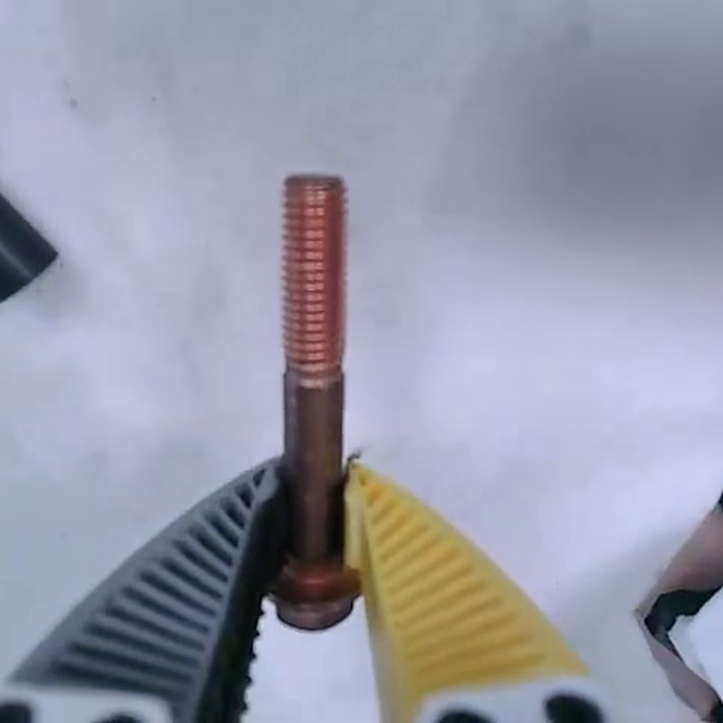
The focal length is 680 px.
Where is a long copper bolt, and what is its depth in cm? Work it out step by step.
Position in the image: (317, 591)
Opposite edges: (317, 175), (317, 628)
Size in pixels = 628 - 175 = 453 px
Real size: about 7.9 cm
Depth = focal length * real size / size in pixels = 680 * 7.9 / 453 = 11.9 cm
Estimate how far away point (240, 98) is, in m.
0.158
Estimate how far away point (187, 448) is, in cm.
19.8
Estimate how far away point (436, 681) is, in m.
0.080
